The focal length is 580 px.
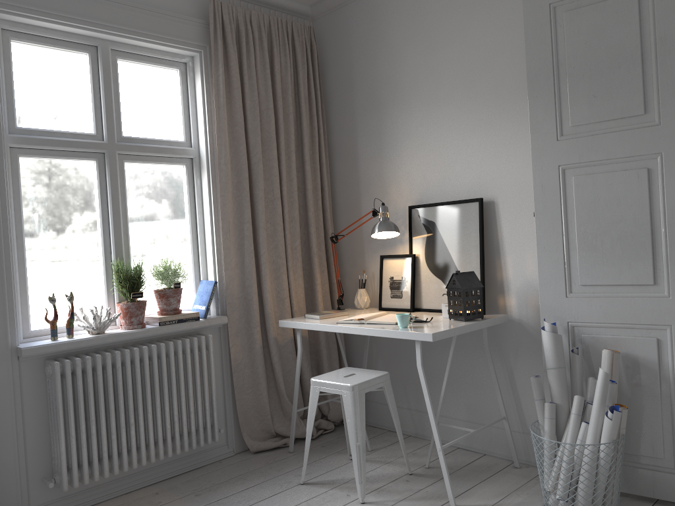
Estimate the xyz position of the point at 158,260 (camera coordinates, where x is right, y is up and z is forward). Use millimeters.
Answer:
(-1008, -54, 3294)

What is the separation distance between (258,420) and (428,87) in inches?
86.1

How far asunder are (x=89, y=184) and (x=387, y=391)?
6.13 feet

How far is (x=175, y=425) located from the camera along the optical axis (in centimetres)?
306

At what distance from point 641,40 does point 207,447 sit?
2.98 m

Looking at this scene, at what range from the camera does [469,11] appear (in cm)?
312

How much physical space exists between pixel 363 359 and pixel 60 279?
1.83 m

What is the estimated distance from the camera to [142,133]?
10.7 ft

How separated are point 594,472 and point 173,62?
2970 mm

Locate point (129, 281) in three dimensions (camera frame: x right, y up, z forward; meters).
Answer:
(-1.06, -0.15, 2.99)

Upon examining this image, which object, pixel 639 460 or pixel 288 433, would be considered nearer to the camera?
pixel 639 460

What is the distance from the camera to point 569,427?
2479 mm

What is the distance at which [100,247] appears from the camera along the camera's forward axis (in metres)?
3.07

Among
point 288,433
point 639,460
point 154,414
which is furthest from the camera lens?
point 288,433

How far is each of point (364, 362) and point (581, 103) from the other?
1.99 m

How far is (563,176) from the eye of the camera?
266 cm

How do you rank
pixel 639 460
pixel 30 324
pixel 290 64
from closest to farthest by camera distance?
pixel 639 460 < pixel 30 324 < pixel 290 64

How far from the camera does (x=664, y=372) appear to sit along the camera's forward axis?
8.07ft

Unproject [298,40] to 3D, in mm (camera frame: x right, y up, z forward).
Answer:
(-249, 1360, 3775)

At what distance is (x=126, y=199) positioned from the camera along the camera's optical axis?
315 centimetres

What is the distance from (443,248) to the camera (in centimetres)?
325

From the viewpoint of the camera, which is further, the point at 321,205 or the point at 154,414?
the point at 321,205

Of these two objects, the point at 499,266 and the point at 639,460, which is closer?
the point at 639,460
